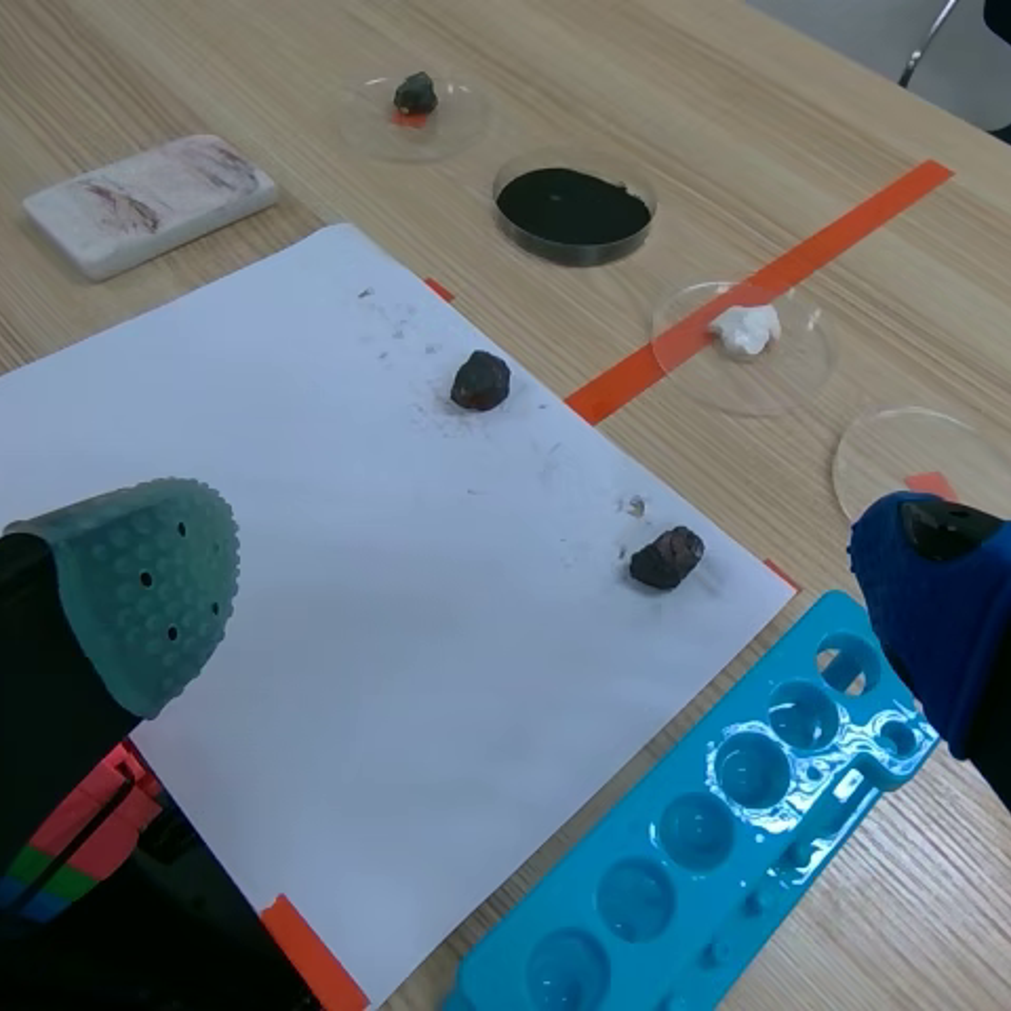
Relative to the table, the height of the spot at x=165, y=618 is 188 mm.
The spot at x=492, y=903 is 0 mm above the table.
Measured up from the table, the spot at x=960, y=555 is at 207 mm.
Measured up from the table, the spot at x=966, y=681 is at 199 mm.
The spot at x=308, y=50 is 0 mm above the table.
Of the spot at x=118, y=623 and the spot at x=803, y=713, the spot at x=118, y=623 is higher.
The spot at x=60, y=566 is 205 mm above the table.
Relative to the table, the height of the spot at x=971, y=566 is 209 mm.
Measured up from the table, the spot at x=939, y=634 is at 198 mm.
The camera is 284 mm above the table.
